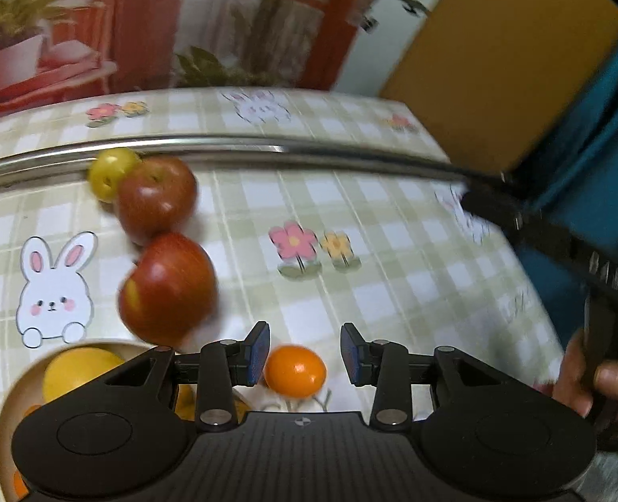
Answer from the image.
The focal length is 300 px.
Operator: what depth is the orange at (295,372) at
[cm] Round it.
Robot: 17
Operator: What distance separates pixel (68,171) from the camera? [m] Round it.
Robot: 0.20
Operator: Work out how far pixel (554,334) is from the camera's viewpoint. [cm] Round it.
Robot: 34
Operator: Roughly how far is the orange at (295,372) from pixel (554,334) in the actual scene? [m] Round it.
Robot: 0.43
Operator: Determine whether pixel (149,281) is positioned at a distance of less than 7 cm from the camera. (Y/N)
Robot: N
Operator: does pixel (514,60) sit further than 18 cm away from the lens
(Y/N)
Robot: Y
